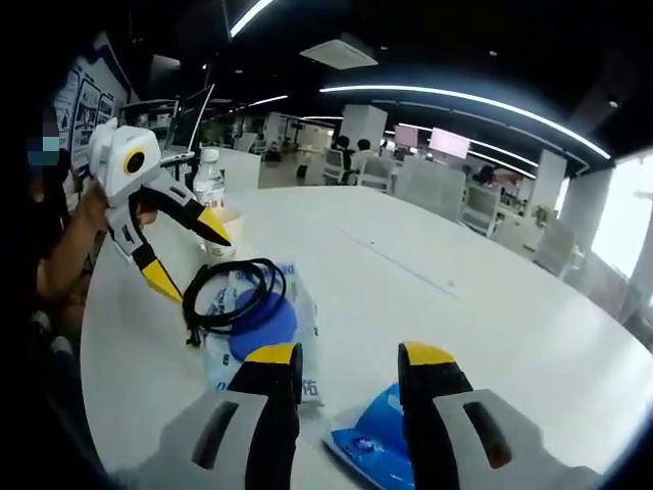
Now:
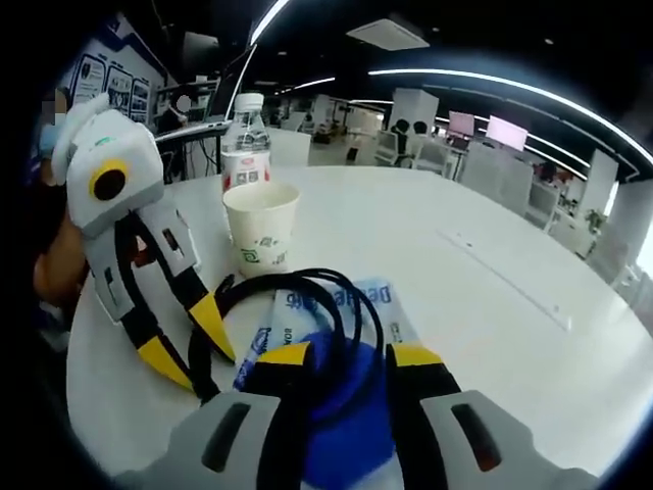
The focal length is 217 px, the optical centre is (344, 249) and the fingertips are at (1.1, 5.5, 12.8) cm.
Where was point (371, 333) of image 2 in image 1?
[279, 287]
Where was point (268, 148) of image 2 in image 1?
[220, 185]
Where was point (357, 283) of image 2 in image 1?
[277, 264]
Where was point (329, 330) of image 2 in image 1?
[256, 287]
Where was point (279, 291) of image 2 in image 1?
[231, 271]
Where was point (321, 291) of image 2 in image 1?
[256, 268]
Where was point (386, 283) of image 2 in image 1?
[291, 263]
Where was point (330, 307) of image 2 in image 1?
[259, 276]
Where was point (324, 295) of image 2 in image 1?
[257, 270]
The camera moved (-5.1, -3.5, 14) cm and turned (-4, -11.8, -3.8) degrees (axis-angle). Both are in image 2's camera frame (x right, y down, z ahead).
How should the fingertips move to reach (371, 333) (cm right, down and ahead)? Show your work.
Match in image 1: (279, 287)
Lens distortion: small
With the camera's turn undone = (279, 287) rotated by (4, 11.8, 3.8) degrees = (324, 268)
Disparity in y = 268 - 333 = -65 px
Pixels from centre = 268 - 249 = 19 px
Depth = (focal length × move down - pixels from centre × move ahead) / disparity = (217 × (-3.5) - 19 × 14) / (-65) = (-759.5 - 266) / (-65) = -1025.5 / (-65) = 15.8 cm
Right of the camera ≈ 2.1 cm
Down from the camera ≈ 6.5 cm
From the fingertips = (right, down, depth) - fingertips = (2.1, 6.5, 15.8) - (1.1, 5.5, 12.8) = (1.0, 1.0, 3.0) cm
Is that point where the fingertips would close? no
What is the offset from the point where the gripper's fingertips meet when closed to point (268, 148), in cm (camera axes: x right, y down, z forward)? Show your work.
Match in image 1: (220, 185)
Lens distortion: too large to triangulate
Estimated depth ≈ 20.8 cm
Right of the camera ≈ -8.3 cm
Down from the camera ≈ -11.0 cm
From the fingertips = (right, down, depth) - fingertips = (-8.3, -11.0, 20.8) - (1.1, 5.5, 12.8) = (-9.4, -16.5, 8.0) cm
Is that point where the fingertips would close? no
